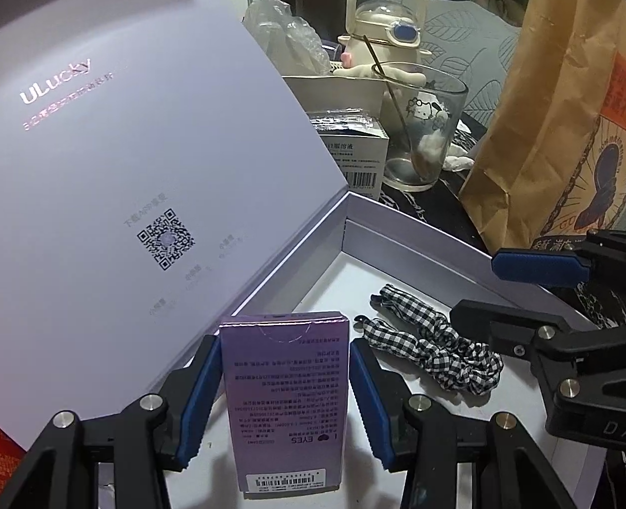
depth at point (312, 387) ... 10.8 cm
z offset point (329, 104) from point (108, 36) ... 12.9 cm
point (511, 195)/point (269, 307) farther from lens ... point (511, 195)
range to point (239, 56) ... 13.9 cm
